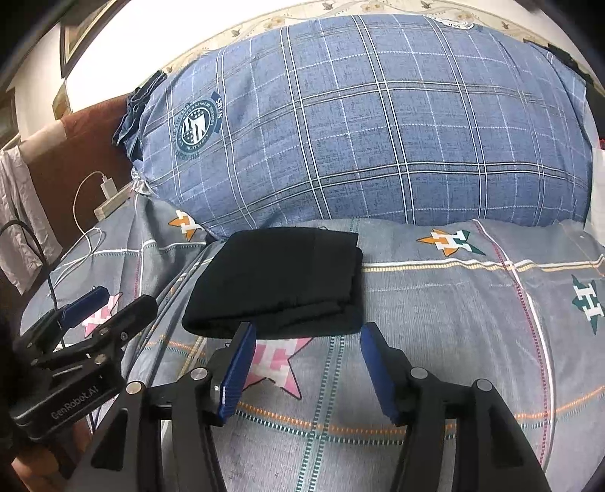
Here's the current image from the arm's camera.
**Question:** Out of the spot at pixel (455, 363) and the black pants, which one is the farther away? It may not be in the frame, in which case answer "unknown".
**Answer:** The black pants

